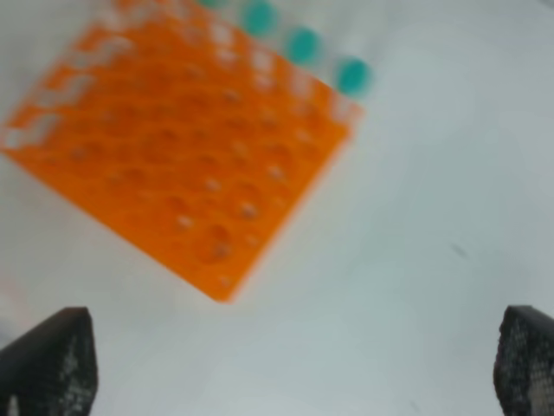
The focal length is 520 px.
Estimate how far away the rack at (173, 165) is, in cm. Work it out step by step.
Actual span ≈ 19.1 cm
Edge pixels: (67, 52), (292, 207)
Span in the image = √((292 - 67)² + (207 - 52)²) = 273 px
Depth = focal length · actual span / span in the image = 520 · 19.1 / 273 = 36.4 cm
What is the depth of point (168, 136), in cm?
36.5
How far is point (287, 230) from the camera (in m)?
0.41
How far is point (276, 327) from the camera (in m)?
0.40
